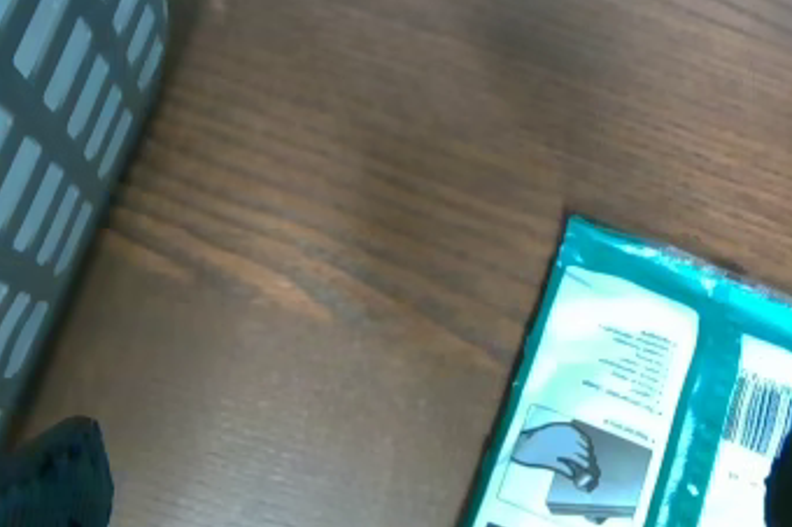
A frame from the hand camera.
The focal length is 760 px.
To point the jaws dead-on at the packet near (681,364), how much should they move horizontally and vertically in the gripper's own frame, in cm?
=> The in-plane displacement from the gripper axis to the packet near (681,364) amounts to 9.4 centimetres to the right and 12.2 centimetres down.
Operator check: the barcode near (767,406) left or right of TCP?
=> From the hand's current position, the barcode near (767,406) is to the right.
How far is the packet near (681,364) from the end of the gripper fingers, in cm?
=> The packet near (681,364) sits 23.4 centimetres from the gripper's fingertips.
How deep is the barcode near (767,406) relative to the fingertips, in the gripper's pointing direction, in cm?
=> The approach-axis offset between the TCP and the barcode near (767,406) is 16.8 centimetres.
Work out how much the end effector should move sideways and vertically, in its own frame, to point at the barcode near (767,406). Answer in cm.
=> To line the gripper up with the barcode near (767,406) in its own frame, it should move 12.9 centimetres to the right and 13.7 centimetres down.
